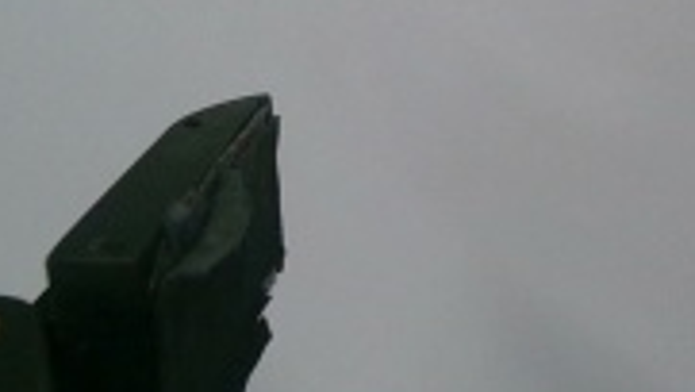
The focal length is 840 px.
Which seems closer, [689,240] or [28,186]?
[689,240]

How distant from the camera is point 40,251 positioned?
243 millimetres

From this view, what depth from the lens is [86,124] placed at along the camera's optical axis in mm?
256

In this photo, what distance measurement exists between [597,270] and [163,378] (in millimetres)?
134

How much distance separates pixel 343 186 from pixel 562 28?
0.07 metres

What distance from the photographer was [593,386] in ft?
0.58

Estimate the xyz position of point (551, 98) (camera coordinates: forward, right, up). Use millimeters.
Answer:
(208, 52, 25)

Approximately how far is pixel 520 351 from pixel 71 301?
0.432 ft

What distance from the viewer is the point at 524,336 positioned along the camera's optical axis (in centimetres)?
18.7

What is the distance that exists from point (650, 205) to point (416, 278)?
0.189 ft

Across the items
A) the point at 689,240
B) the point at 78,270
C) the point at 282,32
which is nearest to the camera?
the point at 78,270

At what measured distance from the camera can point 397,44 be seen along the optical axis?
0.757 ft

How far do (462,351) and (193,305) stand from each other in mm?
122

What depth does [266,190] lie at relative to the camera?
9.9 centimetres

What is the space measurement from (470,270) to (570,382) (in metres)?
0.03

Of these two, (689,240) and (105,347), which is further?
(689,240)

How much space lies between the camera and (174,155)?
8.8cm

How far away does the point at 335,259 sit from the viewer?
0.21 metres

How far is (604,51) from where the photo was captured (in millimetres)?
208

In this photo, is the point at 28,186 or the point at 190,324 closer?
the point at 190,324

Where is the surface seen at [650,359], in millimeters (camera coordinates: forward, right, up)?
(175, 65, -35)

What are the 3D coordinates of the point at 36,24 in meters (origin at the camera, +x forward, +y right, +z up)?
(0.281, -0.098, 0.055)

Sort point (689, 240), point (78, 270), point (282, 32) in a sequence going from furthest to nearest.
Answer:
1. point (282, 32)
2. point (689, 240)
3. point (78, 270)
